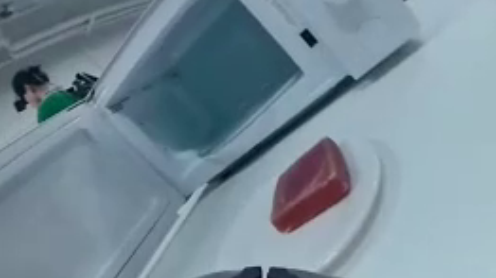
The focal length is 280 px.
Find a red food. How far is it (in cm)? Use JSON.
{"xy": [313, 182], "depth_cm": 18.3}
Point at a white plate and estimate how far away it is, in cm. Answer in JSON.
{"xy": [326, 239], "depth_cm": 15.9}
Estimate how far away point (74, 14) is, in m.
3.214
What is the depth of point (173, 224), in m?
0.416
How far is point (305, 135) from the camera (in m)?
0.353
